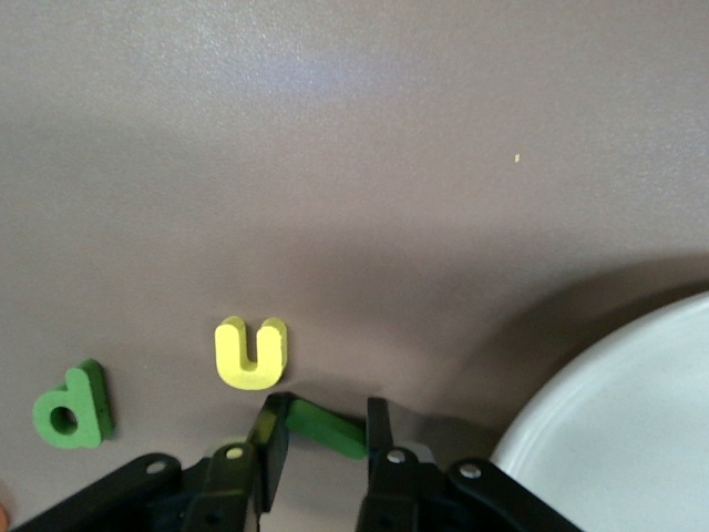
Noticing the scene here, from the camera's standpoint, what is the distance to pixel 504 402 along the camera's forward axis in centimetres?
15.8

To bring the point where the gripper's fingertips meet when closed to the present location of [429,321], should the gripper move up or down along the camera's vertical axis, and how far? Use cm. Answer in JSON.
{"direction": "up", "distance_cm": 4.0}

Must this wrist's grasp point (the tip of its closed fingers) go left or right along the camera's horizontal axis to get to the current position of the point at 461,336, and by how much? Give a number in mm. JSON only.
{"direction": "right", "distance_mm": 48}

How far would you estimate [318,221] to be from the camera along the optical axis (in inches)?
5.80

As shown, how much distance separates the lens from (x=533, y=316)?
150 mm

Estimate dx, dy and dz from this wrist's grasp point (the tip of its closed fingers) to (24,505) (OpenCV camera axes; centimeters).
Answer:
(-13.1, 4.2, 1.8)

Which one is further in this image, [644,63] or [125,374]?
[125,374]

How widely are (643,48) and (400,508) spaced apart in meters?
0.15

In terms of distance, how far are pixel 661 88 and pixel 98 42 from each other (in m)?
0.18

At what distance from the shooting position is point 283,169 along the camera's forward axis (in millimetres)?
144

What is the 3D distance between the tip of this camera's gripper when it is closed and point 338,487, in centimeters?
2.9

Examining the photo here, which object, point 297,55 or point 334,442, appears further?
point 334,442

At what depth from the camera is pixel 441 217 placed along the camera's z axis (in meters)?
0.14

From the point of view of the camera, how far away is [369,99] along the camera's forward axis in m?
0.14

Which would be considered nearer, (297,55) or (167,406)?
(297,55)

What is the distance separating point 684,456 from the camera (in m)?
0.15

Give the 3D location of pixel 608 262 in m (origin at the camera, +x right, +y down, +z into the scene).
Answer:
(0.086, -0.002, 0.145)

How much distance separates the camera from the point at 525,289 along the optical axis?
0.15 metres

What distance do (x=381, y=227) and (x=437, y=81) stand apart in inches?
1.97

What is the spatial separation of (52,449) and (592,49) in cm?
24.8

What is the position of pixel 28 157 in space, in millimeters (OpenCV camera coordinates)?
(-115, -38, 148)

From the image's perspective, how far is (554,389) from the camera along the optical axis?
0.14 m

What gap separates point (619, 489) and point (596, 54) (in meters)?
0.15

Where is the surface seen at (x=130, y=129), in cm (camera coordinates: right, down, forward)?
(-7.7, -4.7, 14.4)

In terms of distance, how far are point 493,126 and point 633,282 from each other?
7.2 cm
